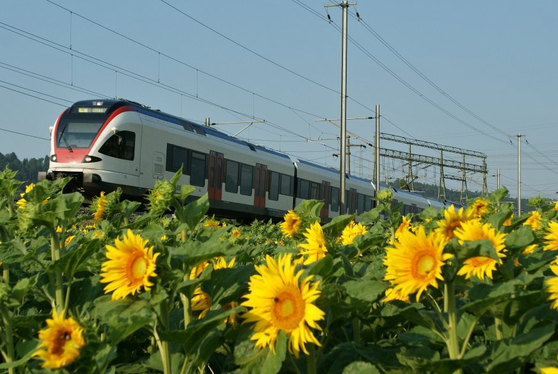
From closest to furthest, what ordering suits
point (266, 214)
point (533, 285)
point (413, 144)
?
point (533, 285) → point (266, 214) → point (413, 144)

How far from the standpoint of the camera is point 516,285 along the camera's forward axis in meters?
1.48

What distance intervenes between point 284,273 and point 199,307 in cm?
45

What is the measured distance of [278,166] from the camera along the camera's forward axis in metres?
22.3

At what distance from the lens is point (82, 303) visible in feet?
6.58

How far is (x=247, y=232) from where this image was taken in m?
7.02

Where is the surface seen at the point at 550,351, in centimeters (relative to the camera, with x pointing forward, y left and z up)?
(150, -70, -42)

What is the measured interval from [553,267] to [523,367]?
0.36 metres

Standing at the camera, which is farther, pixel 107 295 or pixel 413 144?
pixel 413 144

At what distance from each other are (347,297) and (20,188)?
2347mm

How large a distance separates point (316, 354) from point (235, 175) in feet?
59.5

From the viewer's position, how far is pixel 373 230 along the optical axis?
2.84m

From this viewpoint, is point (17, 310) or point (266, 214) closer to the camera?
point (17, 310)

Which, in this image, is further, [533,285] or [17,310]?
[17,310]

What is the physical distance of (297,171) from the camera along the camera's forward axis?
2359cm

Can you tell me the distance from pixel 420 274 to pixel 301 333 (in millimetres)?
327

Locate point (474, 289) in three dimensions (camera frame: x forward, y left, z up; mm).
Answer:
(1496, -500, -263)

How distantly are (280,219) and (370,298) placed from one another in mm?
21840

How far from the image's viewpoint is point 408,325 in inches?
81.0

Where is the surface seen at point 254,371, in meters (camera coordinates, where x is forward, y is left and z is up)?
(1.47, 0.06, -0.46)

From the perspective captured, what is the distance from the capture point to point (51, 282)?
2.04m

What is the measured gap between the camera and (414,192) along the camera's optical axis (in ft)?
103

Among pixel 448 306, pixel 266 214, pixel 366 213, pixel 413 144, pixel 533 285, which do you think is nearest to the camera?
pixel 448 306
